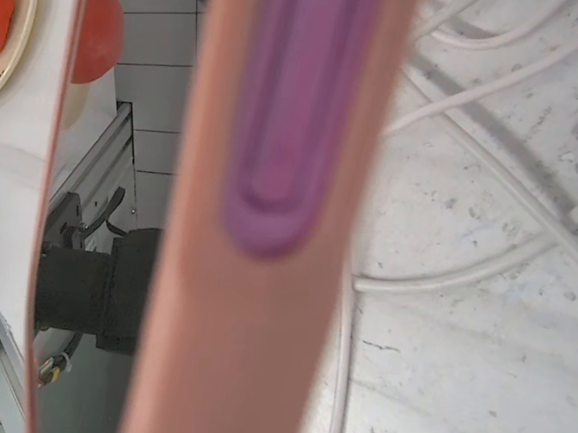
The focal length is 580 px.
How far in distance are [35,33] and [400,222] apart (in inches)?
12.34

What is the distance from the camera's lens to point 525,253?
0.744ft

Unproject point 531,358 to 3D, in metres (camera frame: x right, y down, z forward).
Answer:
(0.074, 0.042, 0.227)

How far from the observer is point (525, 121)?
0.771 ft

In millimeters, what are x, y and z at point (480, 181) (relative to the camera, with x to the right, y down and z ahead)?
(66, -14, 240)

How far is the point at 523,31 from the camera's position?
0.773 feet

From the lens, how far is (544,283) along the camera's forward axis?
22.7cm

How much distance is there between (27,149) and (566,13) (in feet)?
1.074

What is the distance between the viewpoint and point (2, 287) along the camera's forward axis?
0.385 meters

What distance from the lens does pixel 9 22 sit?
410mm

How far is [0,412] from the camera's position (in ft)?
1.203

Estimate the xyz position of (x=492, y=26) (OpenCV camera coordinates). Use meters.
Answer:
(0.073, -0.069, 0.245)

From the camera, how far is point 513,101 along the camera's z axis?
23.8 cm

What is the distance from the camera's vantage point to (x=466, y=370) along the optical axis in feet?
0.774
